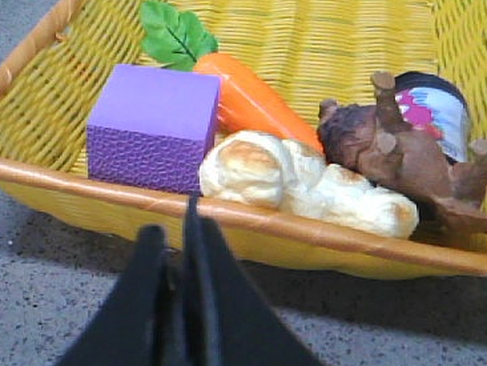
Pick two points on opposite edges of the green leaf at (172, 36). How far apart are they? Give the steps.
Physical span ≈ 5.1 cm
Opposite edges: (142, 26), (214, 51)
Span in pixels = sqrt((214 - 142)^2 + (51 - 26)^2) = 76 px
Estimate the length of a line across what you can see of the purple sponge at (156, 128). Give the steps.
Physical span ≈ 6.1 cm
Opposite edges: (89, 118), (213, 137)
Span in pixels = sqrt((213 - 89)^2 + (137 - 118)^2) = 125 px
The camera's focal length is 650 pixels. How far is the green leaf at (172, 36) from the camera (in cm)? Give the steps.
Depth = focal length * physical span / span in pixels = 650 * 5.1 / 76 = 43.6 cm
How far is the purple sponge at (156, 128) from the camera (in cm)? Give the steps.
Depth = focal length * physical span / span in pixels = 650 * 6.1 / 125 = 31.7 cm
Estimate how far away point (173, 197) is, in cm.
28.1
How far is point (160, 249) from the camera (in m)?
0.10
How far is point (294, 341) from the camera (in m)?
0.08
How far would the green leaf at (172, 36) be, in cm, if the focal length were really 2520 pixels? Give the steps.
Depth = focal length * physical span / span in pixels = 2520 * 5.1 / 76 = 169.1 cm
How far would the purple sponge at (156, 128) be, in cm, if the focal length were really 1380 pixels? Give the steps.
Depth = focal length * physical span / span in pixels = 1380 * 6.1 / 125 = 67.3 cm
